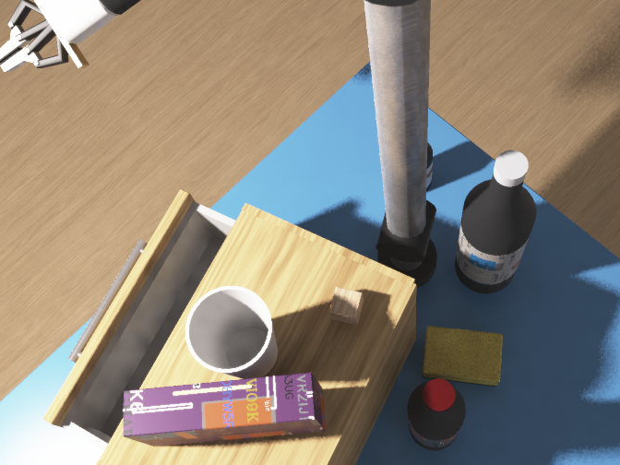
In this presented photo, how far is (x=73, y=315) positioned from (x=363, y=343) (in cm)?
147.9

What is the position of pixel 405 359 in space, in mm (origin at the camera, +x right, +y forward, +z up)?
(119, 978, -158)

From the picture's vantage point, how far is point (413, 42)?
53.1 cm

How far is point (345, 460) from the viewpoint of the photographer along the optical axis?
2.769 ft

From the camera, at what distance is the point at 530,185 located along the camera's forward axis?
6.680ft

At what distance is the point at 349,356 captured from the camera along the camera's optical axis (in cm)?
75.6

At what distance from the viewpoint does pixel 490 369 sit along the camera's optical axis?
0.935 m

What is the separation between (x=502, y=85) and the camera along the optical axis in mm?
2147

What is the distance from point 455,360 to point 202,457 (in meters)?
0.348

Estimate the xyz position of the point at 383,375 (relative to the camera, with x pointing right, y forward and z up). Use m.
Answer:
(0.078, 0.838, -0.153)

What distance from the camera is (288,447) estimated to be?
2.405 feet

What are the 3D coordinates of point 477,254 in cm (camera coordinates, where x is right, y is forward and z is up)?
(18.6, 88.0, -2.4)

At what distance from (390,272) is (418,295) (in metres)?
0.244

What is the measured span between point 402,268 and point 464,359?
0.134 meters

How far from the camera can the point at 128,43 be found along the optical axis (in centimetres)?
235.5

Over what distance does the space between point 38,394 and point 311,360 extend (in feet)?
1.512

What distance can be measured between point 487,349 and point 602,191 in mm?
1211

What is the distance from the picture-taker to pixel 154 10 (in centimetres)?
238.6
